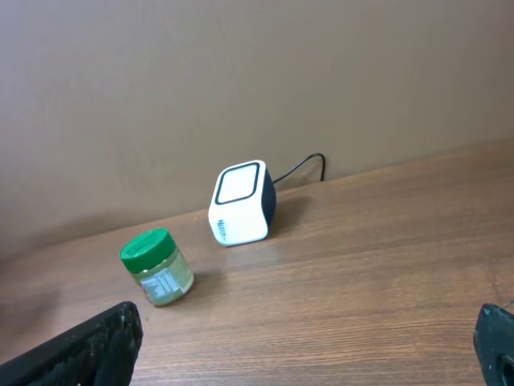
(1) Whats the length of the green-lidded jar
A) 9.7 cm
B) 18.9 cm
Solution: A) 9.7 cm
